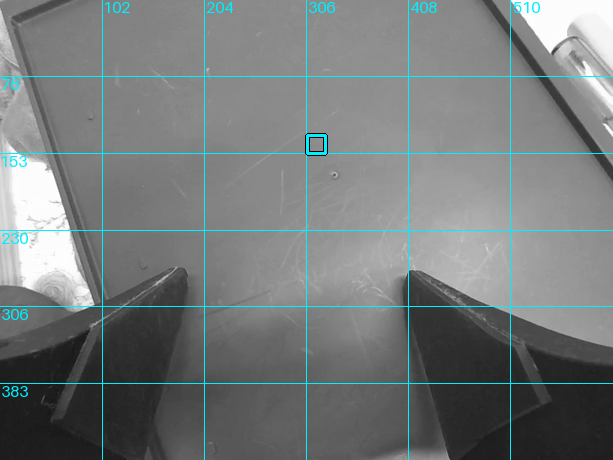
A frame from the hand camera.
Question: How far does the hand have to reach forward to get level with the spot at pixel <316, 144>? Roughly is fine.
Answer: 2 inches

